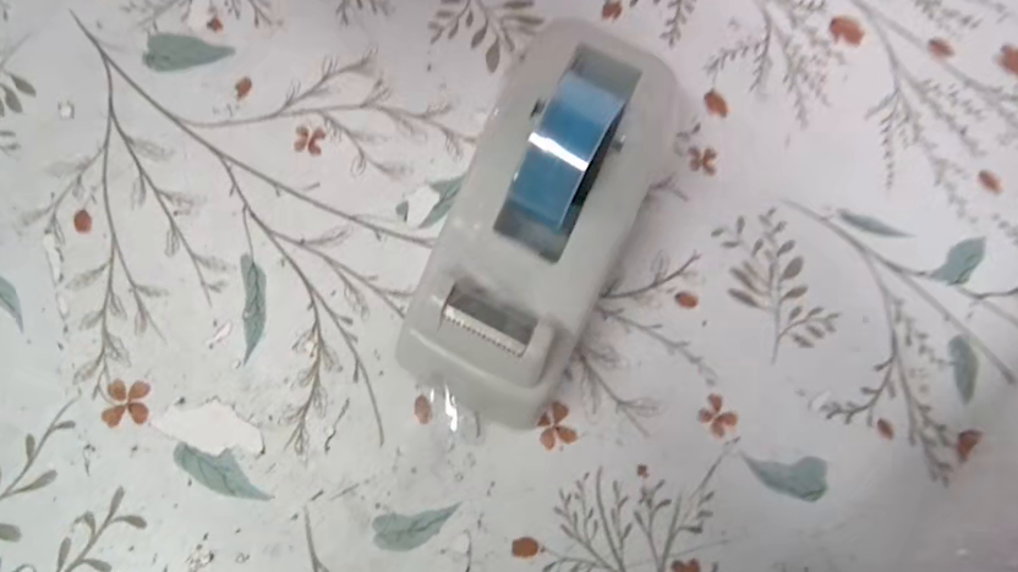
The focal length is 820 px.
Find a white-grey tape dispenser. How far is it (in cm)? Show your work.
Position in the image: (572, 160)
Edge pixels: (451, 395), (627, 44)
Apparent size = sqrt((627 - 451)^2 + (395 - 44)^2) = 393 px
Physical size: about 12.0 cm
Depth = focal length * physical size / apparent size = 820 * 12.0 / 393 = 25.0 cm
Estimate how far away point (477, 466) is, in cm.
25.5
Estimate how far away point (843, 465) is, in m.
0.27
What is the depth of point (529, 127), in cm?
25.8
